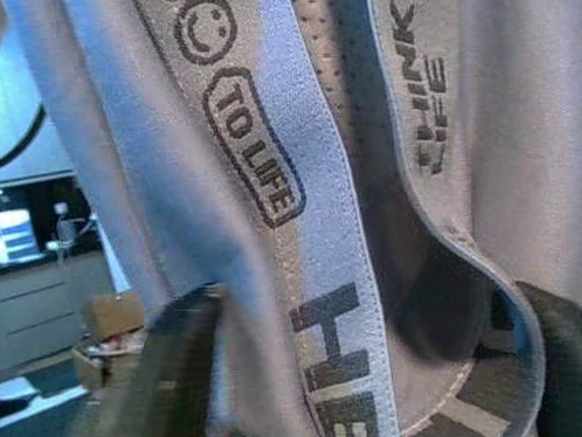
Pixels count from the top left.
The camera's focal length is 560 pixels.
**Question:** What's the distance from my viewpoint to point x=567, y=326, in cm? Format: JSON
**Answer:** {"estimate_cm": 8.7}

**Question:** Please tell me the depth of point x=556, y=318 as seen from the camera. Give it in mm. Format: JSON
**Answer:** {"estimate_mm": 90}

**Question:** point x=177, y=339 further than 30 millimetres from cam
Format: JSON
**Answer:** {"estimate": true}

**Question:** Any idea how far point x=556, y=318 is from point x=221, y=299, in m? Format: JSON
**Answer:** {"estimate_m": 0.062}

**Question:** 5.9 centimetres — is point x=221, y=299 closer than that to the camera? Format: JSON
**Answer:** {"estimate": false}

